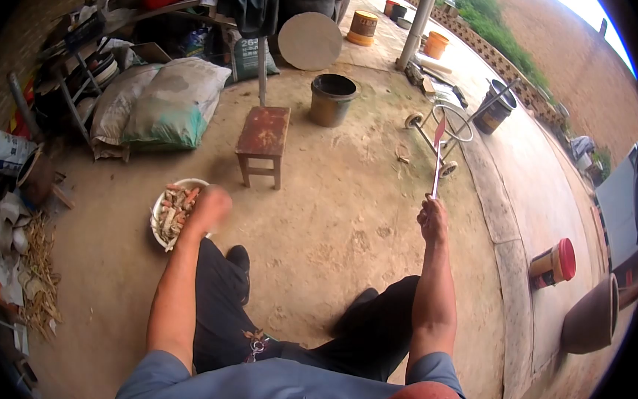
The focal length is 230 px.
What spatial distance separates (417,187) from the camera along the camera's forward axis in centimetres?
128.0

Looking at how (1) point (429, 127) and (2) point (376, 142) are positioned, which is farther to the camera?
(1) point (429, 127)

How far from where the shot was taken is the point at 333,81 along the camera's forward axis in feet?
4.126

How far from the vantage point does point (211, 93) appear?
1.120m

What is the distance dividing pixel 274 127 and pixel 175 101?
0.586 meters

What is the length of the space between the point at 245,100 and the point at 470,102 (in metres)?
2.177

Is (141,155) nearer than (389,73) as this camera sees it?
Yes

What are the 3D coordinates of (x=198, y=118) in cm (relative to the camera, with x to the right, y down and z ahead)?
(-63.0, -42.7, 102.3)

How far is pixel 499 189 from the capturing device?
50.25 inches

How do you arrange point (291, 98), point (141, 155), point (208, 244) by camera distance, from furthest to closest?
point (291, 98) → point (141, 155) → point (208, 244)

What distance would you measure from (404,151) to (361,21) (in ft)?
5.015

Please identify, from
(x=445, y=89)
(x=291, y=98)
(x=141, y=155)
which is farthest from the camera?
(x=445, y=89)

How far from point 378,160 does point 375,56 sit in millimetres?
1380

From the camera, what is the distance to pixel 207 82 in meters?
1.088

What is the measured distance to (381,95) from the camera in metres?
1.647

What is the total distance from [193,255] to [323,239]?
694mm

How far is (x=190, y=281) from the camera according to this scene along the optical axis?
37.5cm

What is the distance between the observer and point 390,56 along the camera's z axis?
1.977 meters

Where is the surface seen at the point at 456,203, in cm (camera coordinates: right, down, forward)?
(86.3, 2.9, 123.7)

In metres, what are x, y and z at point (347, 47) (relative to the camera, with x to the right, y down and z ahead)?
(0.308, -1.538, 1.928)

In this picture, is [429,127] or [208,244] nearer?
[208,244]

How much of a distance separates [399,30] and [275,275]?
140.17 inches

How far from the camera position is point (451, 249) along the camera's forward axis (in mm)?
1116
